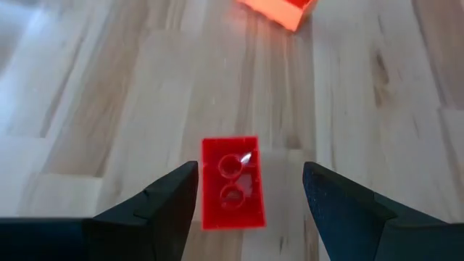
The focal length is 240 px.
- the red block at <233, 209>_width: 3.1 centimeters
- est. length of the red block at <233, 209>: 4.7 centimeters
